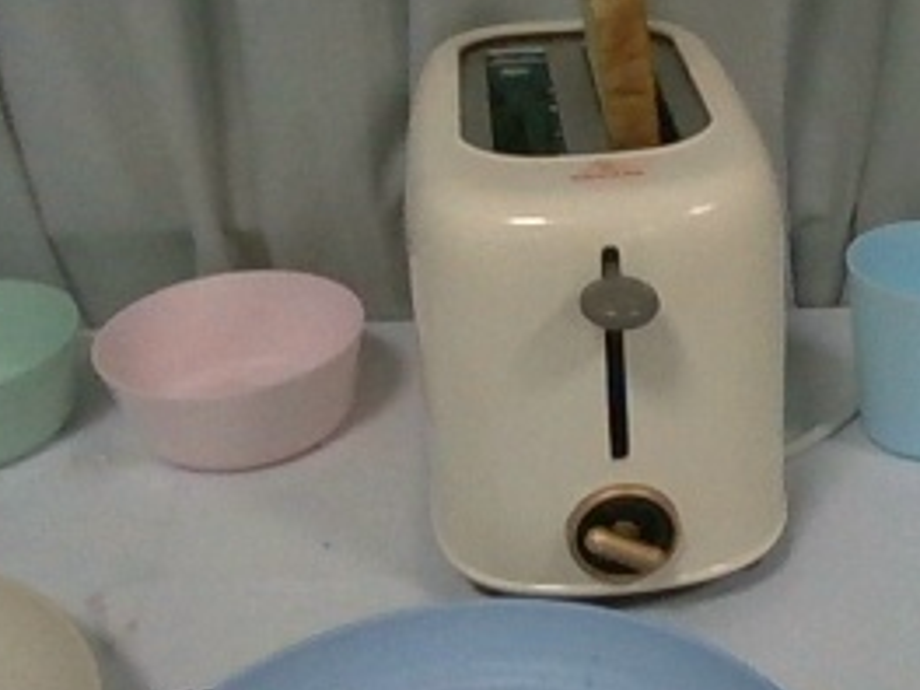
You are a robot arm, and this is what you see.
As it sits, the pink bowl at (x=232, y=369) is 45 mm tall.
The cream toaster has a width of 123 mm.
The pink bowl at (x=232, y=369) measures 110 mm across.
